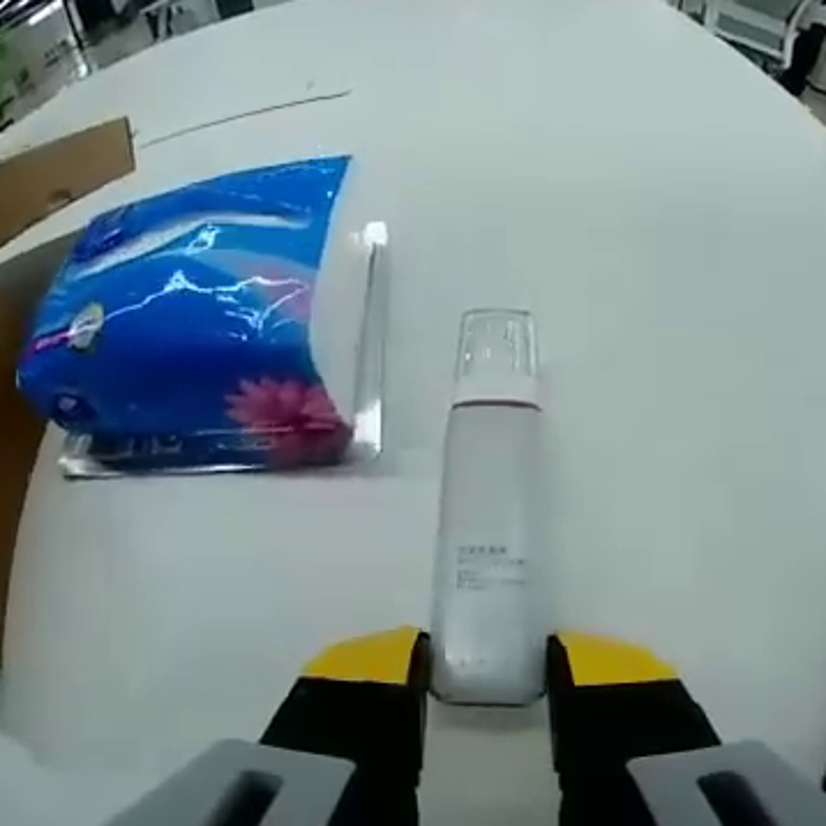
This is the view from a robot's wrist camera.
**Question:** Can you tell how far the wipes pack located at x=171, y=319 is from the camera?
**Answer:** about 12.2 cm

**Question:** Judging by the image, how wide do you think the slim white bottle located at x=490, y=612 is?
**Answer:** about 2.5 cm

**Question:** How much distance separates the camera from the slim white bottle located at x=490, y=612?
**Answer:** about 11.0 cm

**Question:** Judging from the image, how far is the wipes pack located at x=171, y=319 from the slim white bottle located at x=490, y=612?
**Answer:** about 12.1 cm

